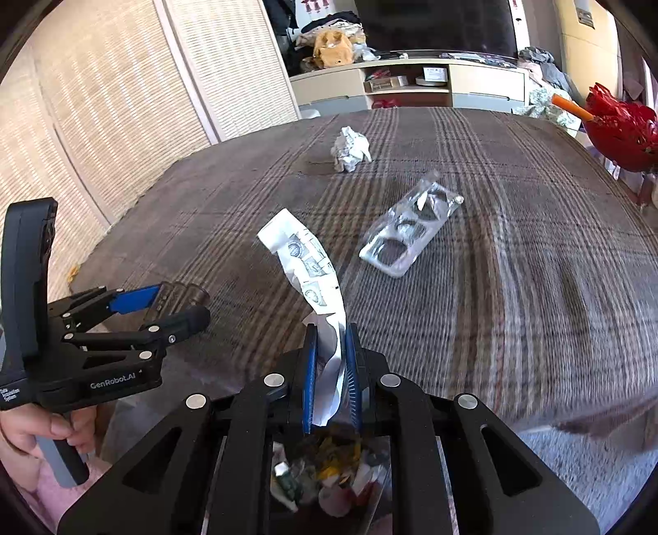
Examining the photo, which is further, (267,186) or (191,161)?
(191,161)

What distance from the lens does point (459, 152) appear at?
251 mm

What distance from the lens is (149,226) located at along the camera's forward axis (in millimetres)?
340

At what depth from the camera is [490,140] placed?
26.3 centimetres

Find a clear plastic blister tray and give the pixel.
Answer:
(411,231)

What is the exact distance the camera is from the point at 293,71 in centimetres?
130.9

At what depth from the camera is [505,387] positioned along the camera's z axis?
0.308 feet

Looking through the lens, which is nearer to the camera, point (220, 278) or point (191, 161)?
point (220, 278)

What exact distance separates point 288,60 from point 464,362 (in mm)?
1930

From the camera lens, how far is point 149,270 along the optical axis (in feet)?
0.805

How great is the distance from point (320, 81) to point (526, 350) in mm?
1586

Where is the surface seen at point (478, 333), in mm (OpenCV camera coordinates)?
(81, 34, 117)

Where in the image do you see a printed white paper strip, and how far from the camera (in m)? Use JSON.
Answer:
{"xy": [309, 264], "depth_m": 0.122}

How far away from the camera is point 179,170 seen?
527 mm

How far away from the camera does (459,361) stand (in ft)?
0.366

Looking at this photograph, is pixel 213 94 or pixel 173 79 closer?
pixel 173 79

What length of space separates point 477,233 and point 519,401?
12.1cm

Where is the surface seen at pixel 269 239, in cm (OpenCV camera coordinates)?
(-3.1, -1.6, 12.7)

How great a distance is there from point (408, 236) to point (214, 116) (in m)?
0.818
